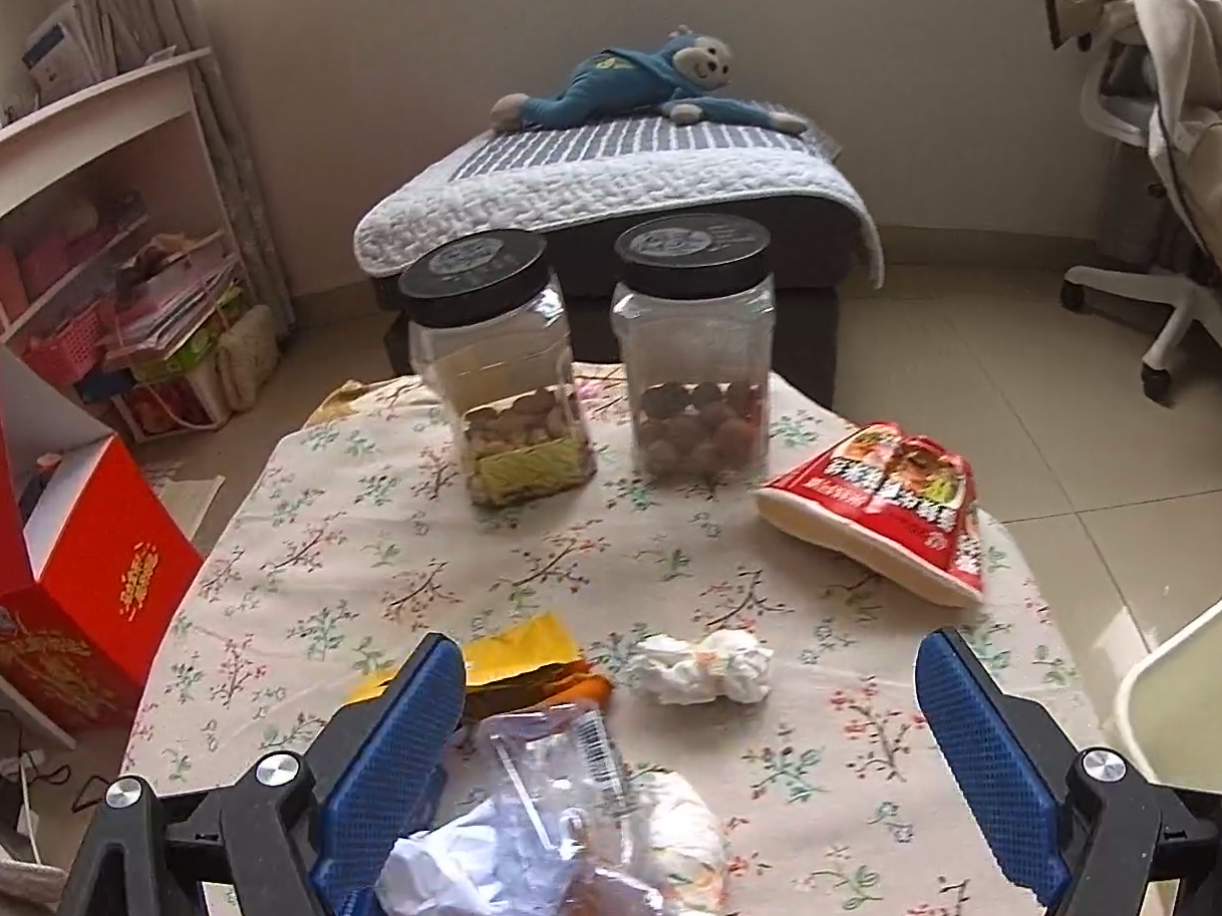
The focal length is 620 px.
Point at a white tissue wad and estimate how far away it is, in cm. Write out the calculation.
Pixel: (703, 665)
Endpoints: (624, 666), (771, 666)
Span in the image = 771 − 624 = 147 px
Real span ≈ 7.2 cm
Distance from the camera = focal length × real span ÷ span in the image = 620 × 7.2 ÷ 147 = 30.4 cm
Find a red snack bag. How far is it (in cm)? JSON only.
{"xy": [885, 503], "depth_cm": 33.5}
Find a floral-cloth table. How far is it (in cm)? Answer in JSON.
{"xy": [524, 573], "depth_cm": 36.8}
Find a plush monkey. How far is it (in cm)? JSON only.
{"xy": [624, 81], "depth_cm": 76.0}
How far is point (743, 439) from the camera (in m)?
0.399
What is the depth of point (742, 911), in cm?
22.3
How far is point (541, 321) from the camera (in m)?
0.340
